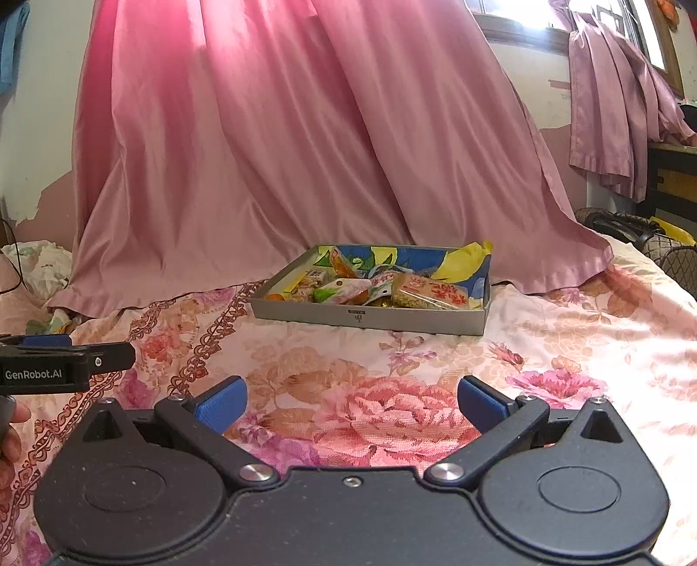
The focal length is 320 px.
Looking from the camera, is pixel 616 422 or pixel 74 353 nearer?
pixel 616 422

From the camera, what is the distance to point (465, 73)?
50.4 cm

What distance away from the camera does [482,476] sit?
0.185ft

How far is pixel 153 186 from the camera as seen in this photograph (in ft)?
1.992

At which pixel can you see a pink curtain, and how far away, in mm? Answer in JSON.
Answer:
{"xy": [279, 144], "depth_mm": 601}

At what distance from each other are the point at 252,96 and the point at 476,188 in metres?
0.487

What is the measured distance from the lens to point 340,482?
54 millimetres

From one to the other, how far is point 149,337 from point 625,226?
0.935m

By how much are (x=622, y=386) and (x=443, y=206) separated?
458mm

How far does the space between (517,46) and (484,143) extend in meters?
0.357

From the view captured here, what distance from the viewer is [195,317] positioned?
1.666 ft

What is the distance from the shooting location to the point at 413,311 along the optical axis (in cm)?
39.9

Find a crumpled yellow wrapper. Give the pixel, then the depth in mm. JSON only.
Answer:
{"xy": [464, 257], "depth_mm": 576}

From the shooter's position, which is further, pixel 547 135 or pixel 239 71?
pixel 547 135

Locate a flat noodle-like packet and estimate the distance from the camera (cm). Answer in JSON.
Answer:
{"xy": [429, 293], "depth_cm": 41.8}

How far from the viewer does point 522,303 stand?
423 millimetres

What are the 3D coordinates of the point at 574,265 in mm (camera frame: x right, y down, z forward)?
(356, -56, 433)

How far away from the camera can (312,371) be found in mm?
372

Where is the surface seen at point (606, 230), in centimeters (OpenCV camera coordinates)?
(54.9, -15.1, 53.6)

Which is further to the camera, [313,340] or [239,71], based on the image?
[239,71]
